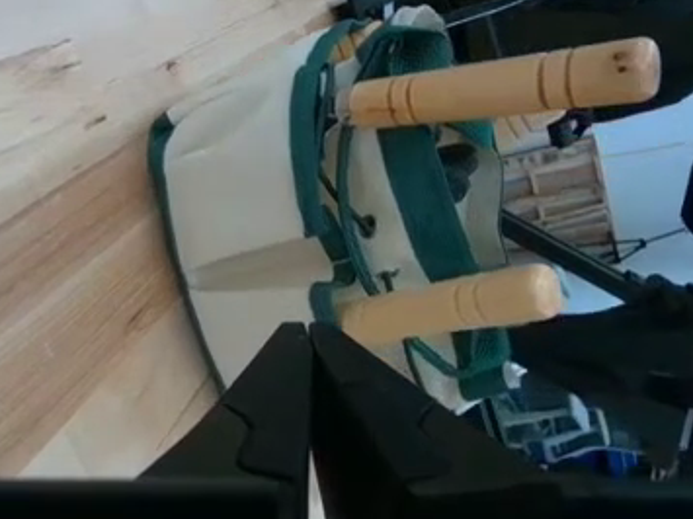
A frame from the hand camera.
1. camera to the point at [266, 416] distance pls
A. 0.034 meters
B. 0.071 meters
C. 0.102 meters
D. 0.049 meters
B.
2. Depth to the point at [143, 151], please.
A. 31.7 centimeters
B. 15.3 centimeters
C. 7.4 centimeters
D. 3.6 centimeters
A.
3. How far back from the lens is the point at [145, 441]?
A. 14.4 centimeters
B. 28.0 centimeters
B.
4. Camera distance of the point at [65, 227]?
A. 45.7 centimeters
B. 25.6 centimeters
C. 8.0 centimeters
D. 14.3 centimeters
B.
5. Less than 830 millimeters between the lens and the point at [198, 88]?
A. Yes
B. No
A.
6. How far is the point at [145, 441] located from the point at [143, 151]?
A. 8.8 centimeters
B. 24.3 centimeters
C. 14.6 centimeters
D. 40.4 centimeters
C.
